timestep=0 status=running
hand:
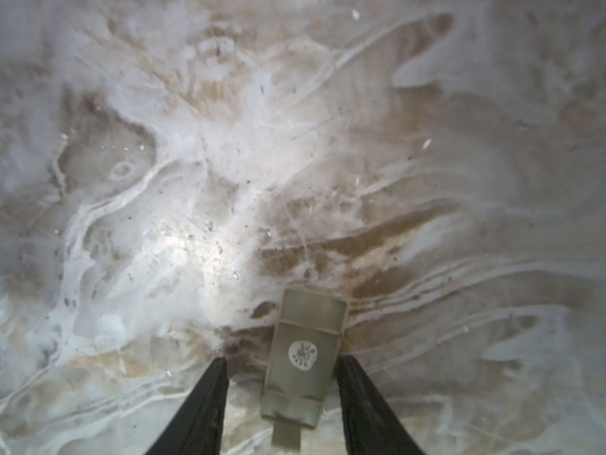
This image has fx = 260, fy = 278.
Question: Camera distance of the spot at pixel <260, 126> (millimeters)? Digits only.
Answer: 79

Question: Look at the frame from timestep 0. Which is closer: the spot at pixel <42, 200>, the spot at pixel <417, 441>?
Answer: spot at pixel <42, 200>

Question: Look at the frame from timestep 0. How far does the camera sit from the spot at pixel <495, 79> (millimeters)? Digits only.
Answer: 78

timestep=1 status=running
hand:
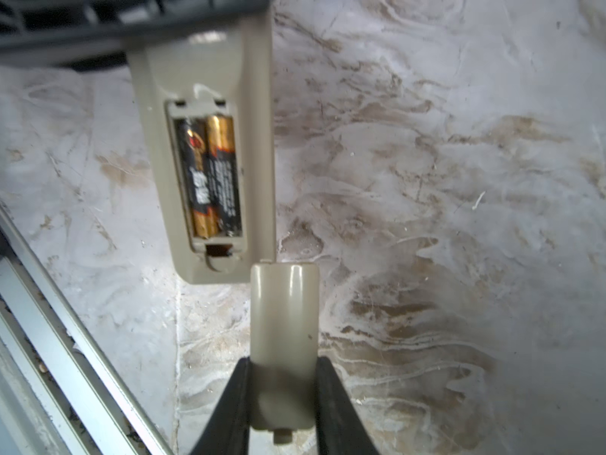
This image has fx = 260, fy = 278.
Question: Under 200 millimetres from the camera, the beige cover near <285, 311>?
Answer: yes

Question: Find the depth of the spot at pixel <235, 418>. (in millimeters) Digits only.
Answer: 65

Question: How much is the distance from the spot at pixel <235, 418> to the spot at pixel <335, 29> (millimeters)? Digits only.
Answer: 302

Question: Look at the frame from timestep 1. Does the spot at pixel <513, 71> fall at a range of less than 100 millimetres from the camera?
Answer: no

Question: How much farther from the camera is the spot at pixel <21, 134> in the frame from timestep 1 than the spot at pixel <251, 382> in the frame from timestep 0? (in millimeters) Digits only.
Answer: 137

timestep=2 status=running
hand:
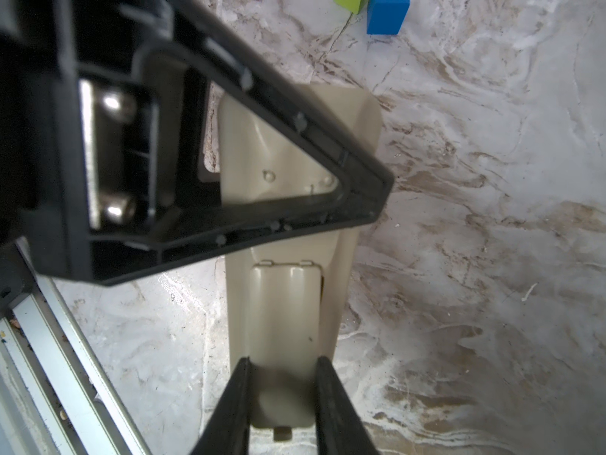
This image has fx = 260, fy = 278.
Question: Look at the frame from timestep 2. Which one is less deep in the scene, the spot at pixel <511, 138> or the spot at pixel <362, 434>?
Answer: spot at pixel <362, 434>

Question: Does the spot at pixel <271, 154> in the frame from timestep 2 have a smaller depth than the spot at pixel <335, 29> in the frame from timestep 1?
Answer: yes

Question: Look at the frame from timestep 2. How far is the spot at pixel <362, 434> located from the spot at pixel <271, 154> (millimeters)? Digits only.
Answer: 69

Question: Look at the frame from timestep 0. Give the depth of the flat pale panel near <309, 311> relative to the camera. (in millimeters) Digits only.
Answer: 93

